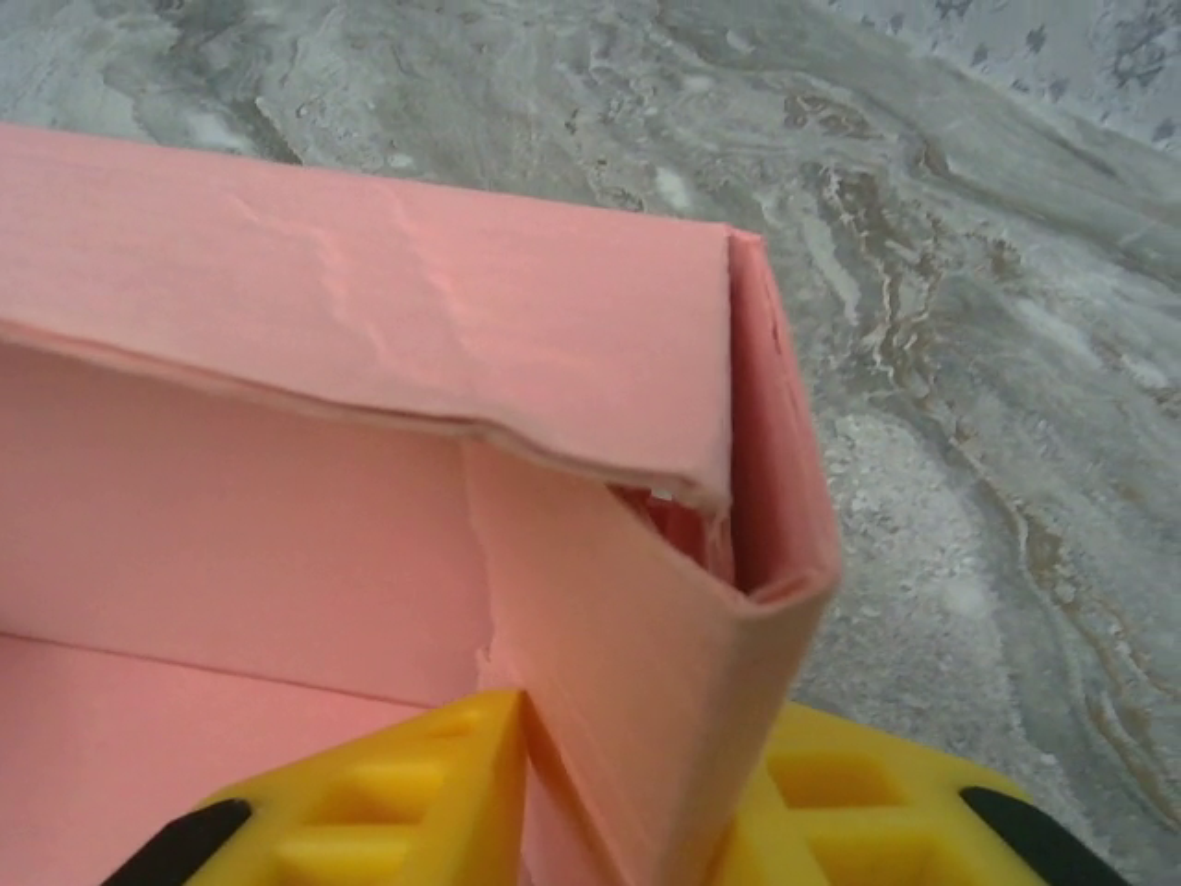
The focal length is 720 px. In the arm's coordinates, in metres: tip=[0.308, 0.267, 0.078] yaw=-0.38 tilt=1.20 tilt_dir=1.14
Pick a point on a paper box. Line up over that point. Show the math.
Paper box: pixel (486, 392)
Where the gripper would land: (601, 716)
Error right in the picture: about -0.014 m
Error up in the picture: about 0.002 m
Picture right, in the arm's axes = (cos(yaw), sin(yaw)) = (cos(-0.38), sin(-0.38)) = (0.929, -0.371)
Picture up, in the arm's axes = (-sin(yaw), cos(yaw)) = (0.371, 0.929)
Move = error right * picture right + error up * picture up = -0.014 * (0.929, -0.371) + 0.002 * (0.371, 0.929) = (-0.012, 0.007) m
Target = tip + move = (0.308, 0.267) + (-0.012, 0.007) = (0.296, 0.274) m
Length of the move = sqrt((-0.012)^2 + 0.007^2) = 0.014 m
Already lined up (within 0.02 m)? 0.014 < 0.02, so yes
